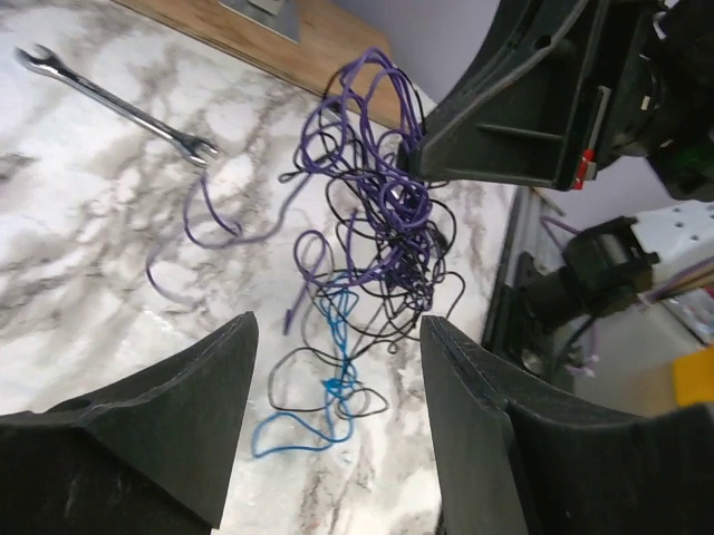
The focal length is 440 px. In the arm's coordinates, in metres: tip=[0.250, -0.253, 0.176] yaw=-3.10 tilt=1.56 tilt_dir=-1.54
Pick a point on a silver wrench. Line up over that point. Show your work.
Silver wrench: at (46, 64)
Going straight down, the gripper lands at: (199, 448)
Error right in the picture ≈ -0.175 m
Error up in the picture ≈ 0.239 m
Picture right, in the arm's axes = (cos(yaw), sin(yaw)) = (cos(-3.10), sin(-3.10)) = (-0.999, -0.042)
Picture up, in the arm's axes = (-sin(yaw), cos(yaw)) = (0.042, -0.999)
Move = error right × picture right + error up × picture up = -0.175 × (-0.999, -0.042) + 0.239 × (0.042, -0.999) = (0.185, -0.231) m
Goal = tip + move = (0.250, -0.253) + (0.185, -0.231) = (0.435, -0.484) m
Distance to move = √(0.185² + (-0.231)²) = 0.296 m
Lined up before moving (within 0.02 m)? 0.296 ≥ 0.02, so no
